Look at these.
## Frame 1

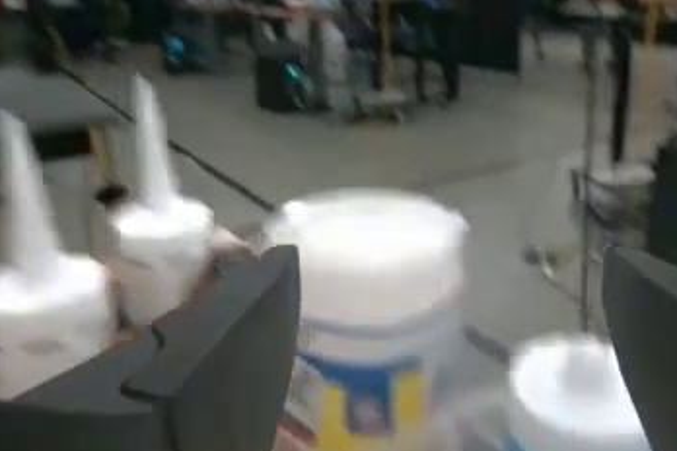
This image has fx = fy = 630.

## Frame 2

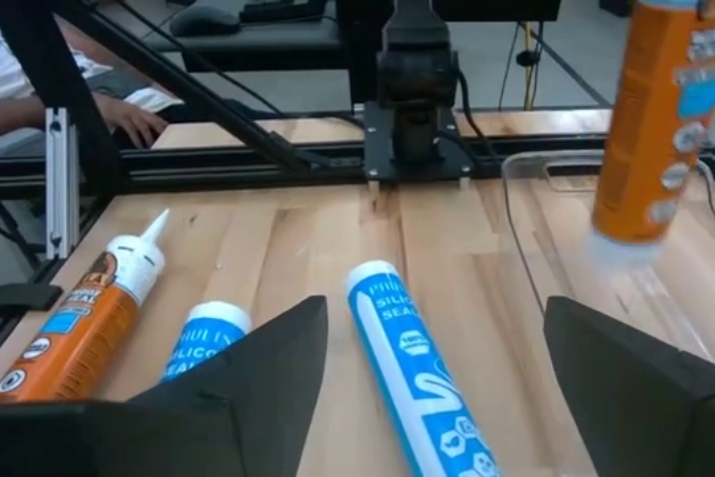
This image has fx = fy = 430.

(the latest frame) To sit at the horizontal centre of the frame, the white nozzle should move right.
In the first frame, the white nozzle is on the left.
